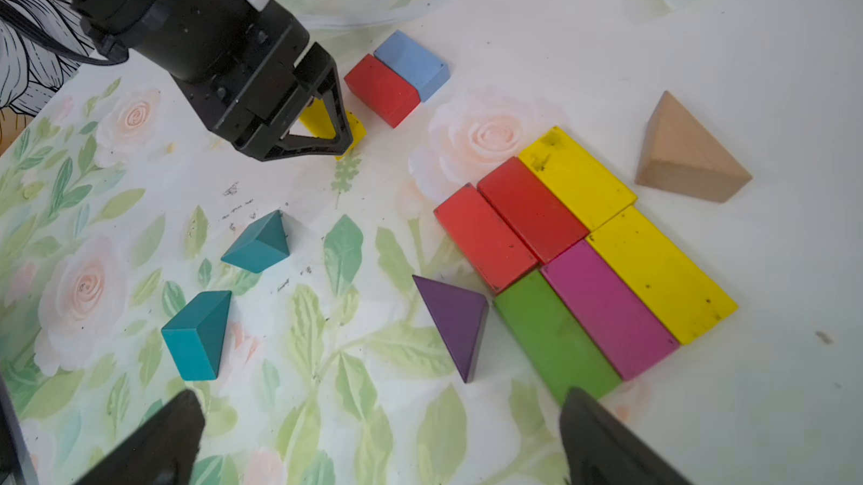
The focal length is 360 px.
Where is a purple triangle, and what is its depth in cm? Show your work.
Position in the image: (459, 307)
Edge pixels: (438, 329), (488, 305)
Span in the image = √((488 - 438)² + (329 - 305)²) = 55 px
Actual span ≈ 2.8 cm
Distance from the camera = focal length × actual span / span in the image = 360 × 2.8 / 55 = 18.3 cm
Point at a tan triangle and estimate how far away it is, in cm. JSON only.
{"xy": [686, 163], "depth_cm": 18.0}
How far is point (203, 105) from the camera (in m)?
0.189
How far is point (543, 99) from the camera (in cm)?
24.7
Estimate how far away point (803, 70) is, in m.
0.202
